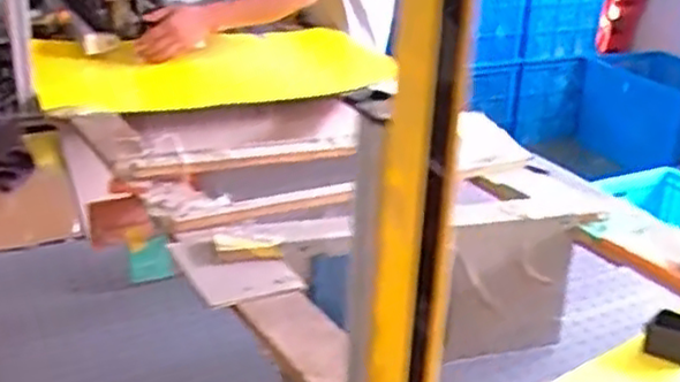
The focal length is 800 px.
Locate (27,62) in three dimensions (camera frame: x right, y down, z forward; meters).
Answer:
(-0.671, -0.278, 1.758)

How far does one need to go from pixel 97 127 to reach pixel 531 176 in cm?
82.7

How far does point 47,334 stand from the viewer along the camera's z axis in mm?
1344

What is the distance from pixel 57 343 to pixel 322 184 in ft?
1.677

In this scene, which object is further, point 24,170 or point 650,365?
point 24,170

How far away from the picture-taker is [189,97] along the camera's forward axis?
2.086 meters

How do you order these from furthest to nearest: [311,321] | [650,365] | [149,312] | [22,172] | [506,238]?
1. [22,172]
2. [149,312]
3. [506,238]
4. [311,321]
5. [650,365]

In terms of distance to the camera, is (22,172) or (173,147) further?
(22,172)

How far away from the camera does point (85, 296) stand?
138.2 cm

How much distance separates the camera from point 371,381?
51.4 centimetres

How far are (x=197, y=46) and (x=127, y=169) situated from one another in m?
0.842

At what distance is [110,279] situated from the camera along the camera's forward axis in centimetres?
140.6

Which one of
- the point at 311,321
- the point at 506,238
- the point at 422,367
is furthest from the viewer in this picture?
the point at 506,238

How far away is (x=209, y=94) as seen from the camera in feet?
6.954

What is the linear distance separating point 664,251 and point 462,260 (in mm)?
273

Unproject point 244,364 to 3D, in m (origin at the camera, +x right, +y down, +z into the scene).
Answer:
(-0.133, 0.244, 1.145)

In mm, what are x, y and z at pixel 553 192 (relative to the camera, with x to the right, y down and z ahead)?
(384, 3, 1405)

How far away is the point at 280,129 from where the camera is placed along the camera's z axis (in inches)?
66.11

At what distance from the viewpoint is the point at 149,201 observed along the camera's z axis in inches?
48.73

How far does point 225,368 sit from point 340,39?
1237mm

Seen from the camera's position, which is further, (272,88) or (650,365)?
(272,88)

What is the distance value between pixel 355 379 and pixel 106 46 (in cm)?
171.9

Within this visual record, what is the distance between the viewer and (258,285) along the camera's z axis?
969 millimetres
